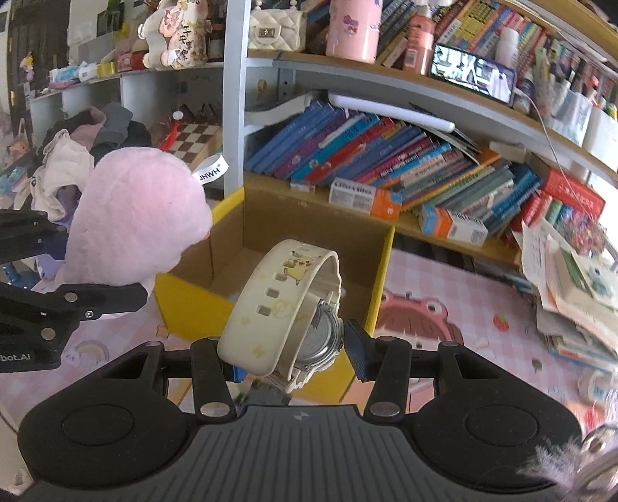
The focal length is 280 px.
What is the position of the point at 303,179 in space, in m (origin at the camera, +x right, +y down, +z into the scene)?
(0.010, -0.171, 0.624)

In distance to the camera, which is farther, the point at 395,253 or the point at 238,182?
the point at 238,182

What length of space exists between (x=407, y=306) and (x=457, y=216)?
0.239 meters

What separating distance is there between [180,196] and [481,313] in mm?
491

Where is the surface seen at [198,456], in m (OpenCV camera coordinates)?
(-0.017, 0.034, 0.039)

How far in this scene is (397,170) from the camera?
21.43 inches

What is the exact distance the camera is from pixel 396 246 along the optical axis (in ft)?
1.901

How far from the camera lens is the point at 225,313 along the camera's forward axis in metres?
0.262

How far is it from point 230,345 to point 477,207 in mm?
607

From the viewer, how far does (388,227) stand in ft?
1.255

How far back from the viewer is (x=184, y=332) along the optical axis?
329mm

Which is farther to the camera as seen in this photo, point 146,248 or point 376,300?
point 376,300

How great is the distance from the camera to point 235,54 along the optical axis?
0.422m

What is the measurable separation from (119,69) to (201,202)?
0.801 meters

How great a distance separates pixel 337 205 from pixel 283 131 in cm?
20.2

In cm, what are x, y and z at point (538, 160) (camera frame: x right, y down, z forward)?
(57.5, -23.1, 48.3)

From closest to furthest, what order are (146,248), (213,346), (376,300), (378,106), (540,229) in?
(213,346) → (146,248) → (376,300) → (378,106) → (540,229)

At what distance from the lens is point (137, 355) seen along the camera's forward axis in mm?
79

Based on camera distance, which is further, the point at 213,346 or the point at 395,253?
the point at 395,253

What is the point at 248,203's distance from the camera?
0.444 m

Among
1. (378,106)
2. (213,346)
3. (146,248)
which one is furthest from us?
(378,106)

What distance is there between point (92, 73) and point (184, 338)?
2.879 ft

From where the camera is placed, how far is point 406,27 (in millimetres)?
386
